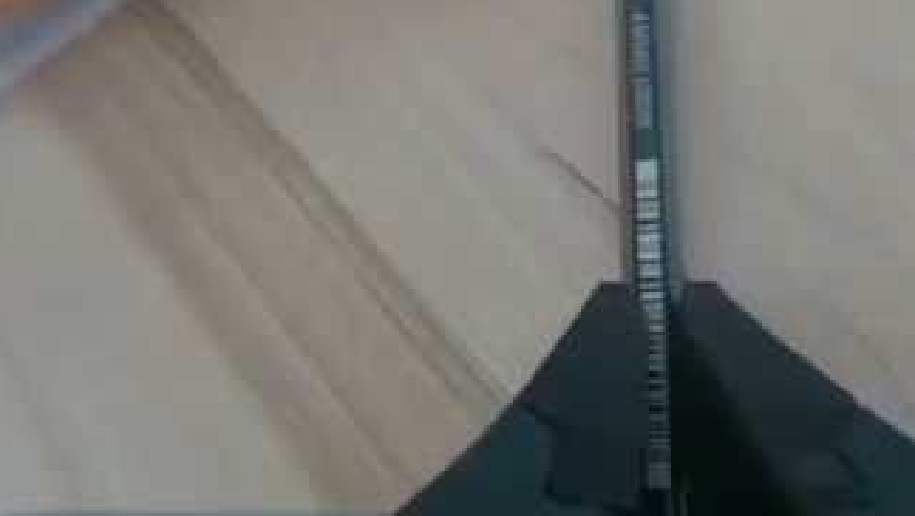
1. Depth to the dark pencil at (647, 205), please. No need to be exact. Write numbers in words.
four inches
